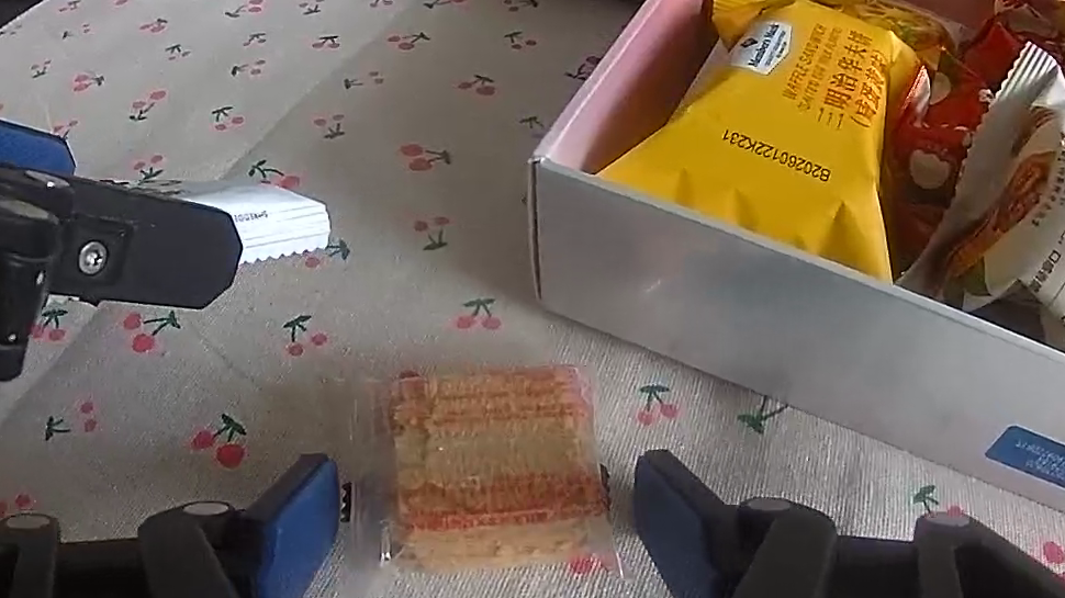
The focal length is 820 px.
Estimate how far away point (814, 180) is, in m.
0.163
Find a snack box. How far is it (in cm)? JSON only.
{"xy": [818, 346], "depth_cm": 15.7}
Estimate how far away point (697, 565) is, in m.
0.096
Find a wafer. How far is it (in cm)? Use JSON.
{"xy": [491, 469], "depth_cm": 13.7}
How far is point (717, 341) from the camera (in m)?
0.173
